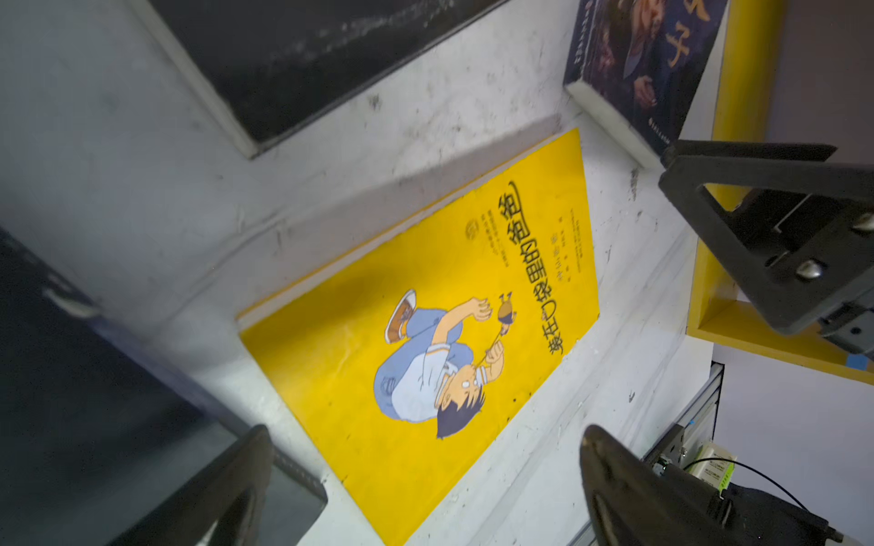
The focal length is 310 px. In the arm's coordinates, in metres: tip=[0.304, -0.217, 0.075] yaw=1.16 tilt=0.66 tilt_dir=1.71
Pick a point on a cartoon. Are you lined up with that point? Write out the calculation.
Cartoon: at (429, 383)
Spot straight below the gripper: (367, 383)
Gap right in the image ≈ 0.035 m
Gap up in the image ≈ -0.012 m
Image right, in the arm's axes = (cos(yaw), sin(yaw)) = (cos(1.16), sin(1.16)) = (0.399, 0.917)
Image up, in the arm's axes = (-sin(yaw), cos(yaw)) = (-0.917, 0.399)
Move = gap right × image right + gap up × image up = 0.035 × (0.399, 0.917) + (-0.012) × (-0.917, 0.399) = (0.025, 0.027) m
Goal = tip + move = (0.304, -0.217) + (0.025, 0.027) = (0.329, -0.190) m
Distance to move = √(0.025² + 0.027²) = 0.037 m
Lined up (within 0.02 m)? 0.037 ≥ 0.02, so no
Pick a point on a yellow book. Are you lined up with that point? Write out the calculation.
Yellow book: at (405, 353)
Spot straight below the gripper: (367, 383)
Gap right in the image ≈ 0.019 m
Gap up in the image ≈ 0.007 m
Image right, in the arm's axes = (cos(yaw), sin(yaw)) = (cos(1.16), sin(1.16)) = (0.399, 0.917)
Image up, in the arm's axes = (-sin(yaw), cos(yaw)) = (-0.917, 0.399)
Move = gap right × image right + gap up × image up = 0.019 × (0.399, 0.917) + 0.007 × (-0.917, 0.399) = (0.001, 0.020) m
Goal = tip + move = (0.304, -0.217) + (0.001, 0.020) = (0.305, -0.197) m
Distance to move = √(0.001² + 0.020²) = 0.02002 m
Lined up (within 0.02 m)? 0.02002 ≥ 0.02, so no
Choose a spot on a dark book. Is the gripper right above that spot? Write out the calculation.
Dark book: at (642, 46)
Spot straight below the gripper: (367, 383)
Gap right in the image ≈ 0.219 m
Gap up in the image ≈ 0.184 m
Image right, in the arm's axes = (cos(yaw), sin(yaw)) = (cos(1.16), sin(1.16)) = (0.399, 0.917)
Image up, in the arm's axes = (-sin(yaw), cos(yaw)) = (-0.917, 0.399)
Move = gap right × image right + gap up × image up = 0.219 × (0.399, 0.917) + 0.184 × (-0.917, 0.399) = (-0.081, 0.274) m
Goal = tip + move = (0.304, -0.217) + (-0.081, 0.274) = (0.223, 0.057) m
Distance to move = √((-0.081)² + 0.274²) = 0.286 m
Lined up (within 0.02 m)? 0.286 ≥ 0.02, so no
